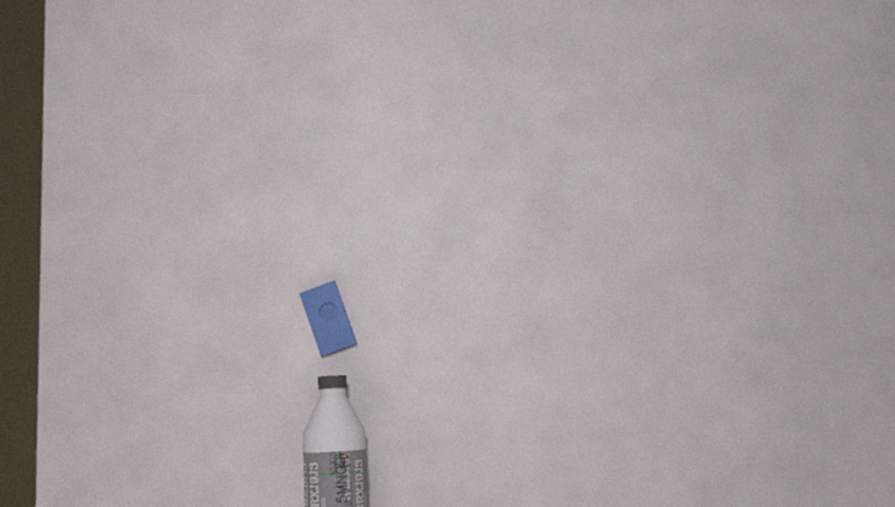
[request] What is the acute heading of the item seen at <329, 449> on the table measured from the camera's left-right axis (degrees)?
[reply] Approx. 87 degrees
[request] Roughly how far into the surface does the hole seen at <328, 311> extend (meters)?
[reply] Approx. 0.005 m
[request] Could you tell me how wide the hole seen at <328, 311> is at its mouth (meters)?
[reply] Approx. 0.020 m
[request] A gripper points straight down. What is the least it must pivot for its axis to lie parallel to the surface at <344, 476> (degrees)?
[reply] Approx. 66 degrees
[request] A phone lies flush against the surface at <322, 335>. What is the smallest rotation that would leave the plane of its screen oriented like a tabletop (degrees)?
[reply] Approx. 0 degrees
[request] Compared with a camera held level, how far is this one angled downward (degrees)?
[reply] Approx. 80 degrees
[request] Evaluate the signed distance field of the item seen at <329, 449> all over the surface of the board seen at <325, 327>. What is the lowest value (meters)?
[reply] Approx. 0.026 m
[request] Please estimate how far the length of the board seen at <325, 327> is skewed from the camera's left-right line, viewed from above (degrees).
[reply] Approx. 69 degrees
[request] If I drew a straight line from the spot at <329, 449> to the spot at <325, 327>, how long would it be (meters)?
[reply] Approx. 0.138 m
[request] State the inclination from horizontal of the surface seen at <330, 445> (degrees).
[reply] Approx. 1 degree
